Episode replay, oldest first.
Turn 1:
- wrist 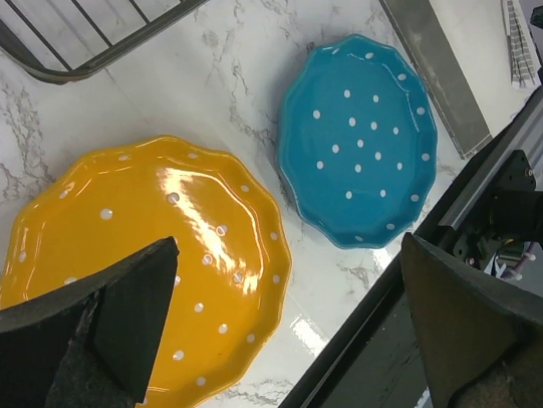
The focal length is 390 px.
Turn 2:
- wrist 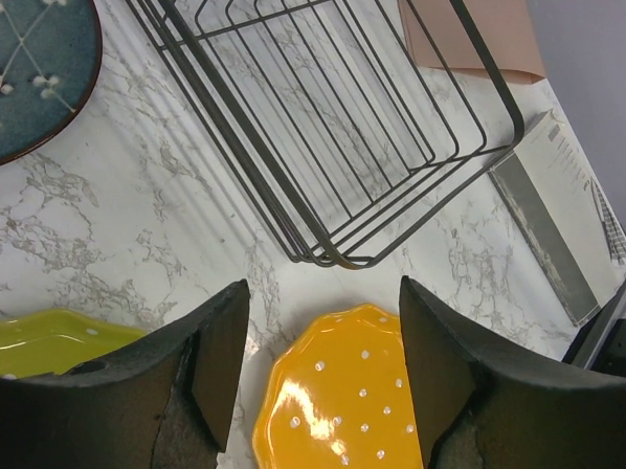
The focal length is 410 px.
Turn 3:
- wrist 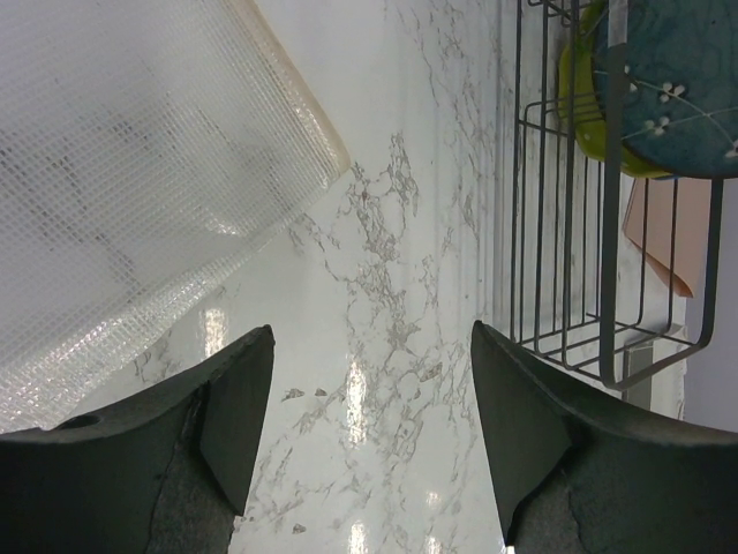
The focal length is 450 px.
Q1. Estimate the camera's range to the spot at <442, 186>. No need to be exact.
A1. Measured from the camera, the spot at <442, 186> is 14 inches away.

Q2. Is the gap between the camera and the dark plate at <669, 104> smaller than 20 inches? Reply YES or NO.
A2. YES.

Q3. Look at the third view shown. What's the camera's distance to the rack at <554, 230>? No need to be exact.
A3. From the lens, the rack at <554, 230> is about 18 inches away.

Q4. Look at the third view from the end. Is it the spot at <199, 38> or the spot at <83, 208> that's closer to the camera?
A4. Depth-wise, of the spot at <199, 38> and the spot at <83, 208>, the nearer is the spot at <83, 208>.

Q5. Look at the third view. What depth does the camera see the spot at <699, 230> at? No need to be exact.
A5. The distance from the camera to the spot at <699, 230> is 28 inches.

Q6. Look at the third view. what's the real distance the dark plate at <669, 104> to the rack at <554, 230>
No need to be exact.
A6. From the dark plate at <669, 104> to the rack at <554, 230> it is 6 inches.

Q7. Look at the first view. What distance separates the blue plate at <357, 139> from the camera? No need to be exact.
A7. Looking through the camera, the blue plate at <357, 139> is about 15 inches away.

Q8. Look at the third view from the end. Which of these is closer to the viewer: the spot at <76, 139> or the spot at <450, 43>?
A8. The nearer to the camera, of the spot at <76, 139> and the spot at <450, 43>, is the spot at <76, 139>.

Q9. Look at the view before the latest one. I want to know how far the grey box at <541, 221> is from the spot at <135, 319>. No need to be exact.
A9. In the real scene, the grey box at <541, 221> and the spot at <135, 319> are separated by 19 inches, point to point.

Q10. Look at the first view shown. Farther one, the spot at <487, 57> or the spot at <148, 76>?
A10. In terms of distance to the camera, between the spot at <487, 57> and the spot at <148, 76> the larger belongs to the spot at <487, 57>.

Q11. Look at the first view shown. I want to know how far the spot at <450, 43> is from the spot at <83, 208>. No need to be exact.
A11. Between the spot at <450, 43> and the spot at <83, 208>, the distance is 16 inches.

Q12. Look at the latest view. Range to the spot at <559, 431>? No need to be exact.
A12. From the lens, the spot at <559, 431> is about 3 inches away.

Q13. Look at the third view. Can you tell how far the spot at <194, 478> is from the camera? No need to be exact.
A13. The spot at <194, 478> sits 3 inches from the camera.

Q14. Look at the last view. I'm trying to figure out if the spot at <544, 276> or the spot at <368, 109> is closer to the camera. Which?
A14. Depth-wise, of the spot at <544, 276> and the spot at <368, 109>, the nearer is the spot at <368, 109>.

